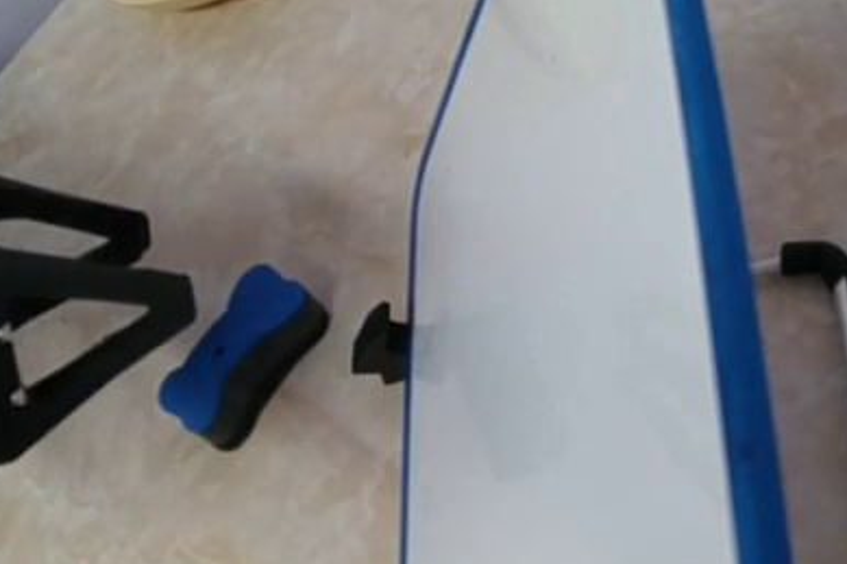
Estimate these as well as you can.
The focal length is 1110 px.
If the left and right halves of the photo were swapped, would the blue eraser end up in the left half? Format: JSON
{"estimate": "no"}
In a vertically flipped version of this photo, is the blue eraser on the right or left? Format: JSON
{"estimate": "left"}
